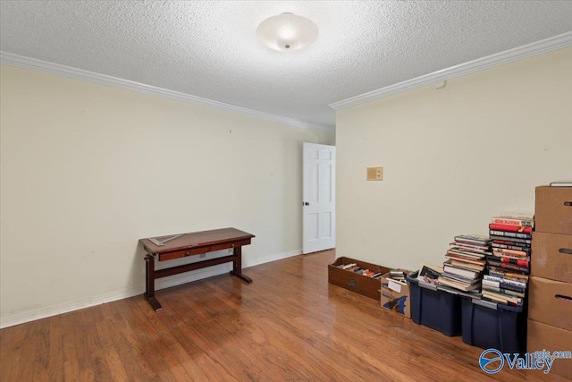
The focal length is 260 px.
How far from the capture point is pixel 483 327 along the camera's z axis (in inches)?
80.2

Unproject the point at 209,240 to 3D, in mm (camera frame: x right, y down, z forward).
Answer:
(-917, 590, 3119)

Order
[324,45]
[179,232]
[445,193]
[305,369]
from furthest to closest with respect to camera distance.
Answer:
[179,232]
[445,193]
[324,45]
[305,369]

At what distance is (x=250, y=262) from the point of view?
13.6 ft

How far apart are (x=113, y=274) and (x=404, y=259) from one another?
3.34 metres

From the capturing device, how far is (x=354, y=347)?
207 centimetres

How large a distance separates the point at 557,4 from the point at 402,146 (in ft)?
5.23

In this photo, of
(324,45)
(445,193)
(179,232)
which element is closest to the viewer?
(324,45)

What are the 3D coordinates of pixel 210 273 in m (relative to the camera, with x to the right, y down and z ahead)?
(-1.07, 1.17, 3.69)

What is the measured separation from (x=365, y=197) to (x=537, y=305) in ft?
6.25

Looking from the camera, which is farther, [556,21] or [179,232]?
[179,232]

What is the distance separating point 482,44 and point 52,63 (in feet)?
12.7

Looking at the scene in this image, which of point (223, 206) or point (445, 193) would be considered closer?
point (445, 193)

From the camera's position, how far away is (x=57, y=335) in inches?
88.7

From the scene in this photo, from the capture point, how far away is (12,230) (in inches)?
94.6

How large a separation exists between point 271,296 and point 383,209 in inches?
68.3

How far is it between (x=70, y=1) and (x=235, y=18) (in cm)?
104

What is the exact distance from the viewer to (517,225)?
78.0 inches

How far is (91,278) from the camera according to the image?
2797 millimetres

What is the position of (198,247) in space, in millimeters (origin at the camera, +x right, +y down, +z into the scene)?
(-994, 642, 2967)

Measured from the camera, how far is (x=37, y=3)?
1.68 m

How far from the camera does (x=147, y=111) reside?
3.15 m

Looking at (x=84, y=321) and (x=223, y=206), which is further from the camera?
(x=223, y=206)
